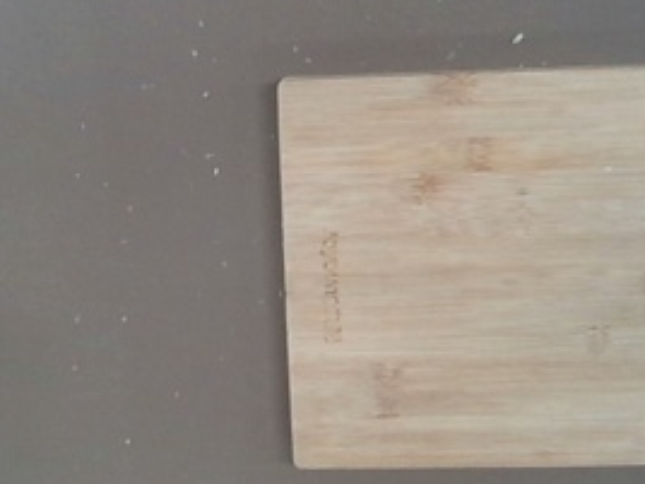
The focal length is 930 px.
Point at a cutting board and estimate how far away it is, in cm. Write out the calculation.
Location: (487, 227)
Edges: (525, 70), (538, 465)
Size in the image = √((538 − 525)² + (465 − 70)²) = 395 px
Physical size ≈ 23.7 cm
Distance = focal length × physical size ÷ size in the image = 930 × 23.7 ÷ 395 = 55.8 cm
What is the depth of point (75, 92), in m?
0.54
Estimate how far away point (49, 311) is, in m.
0.57
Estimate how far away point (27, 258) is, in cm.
56.4
